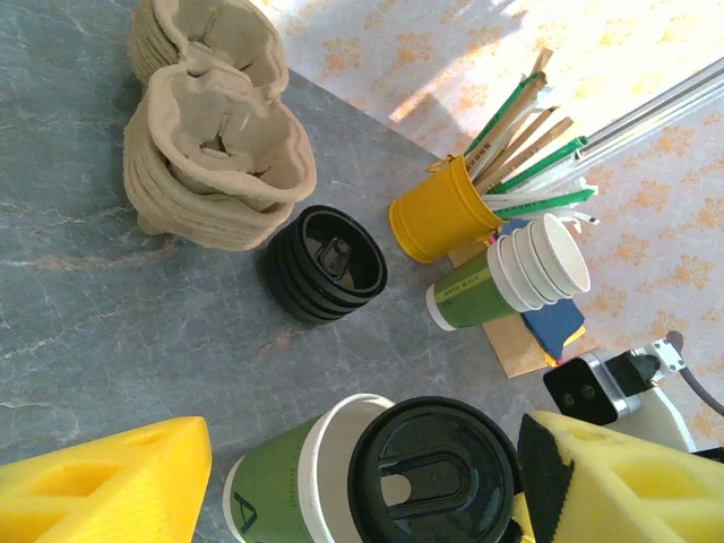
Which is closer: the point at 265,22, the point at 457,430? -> point at 457,430
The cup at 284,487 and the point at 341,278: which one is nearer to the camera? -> cup at 284,487
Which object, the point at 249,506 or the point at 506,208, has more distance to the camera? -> point at 506,208
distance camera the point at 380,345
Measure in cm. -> 44.2
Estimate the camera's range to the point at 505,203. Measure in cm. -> 50.7
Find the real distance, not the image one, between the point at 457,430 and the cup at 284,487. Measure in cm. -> 9.1
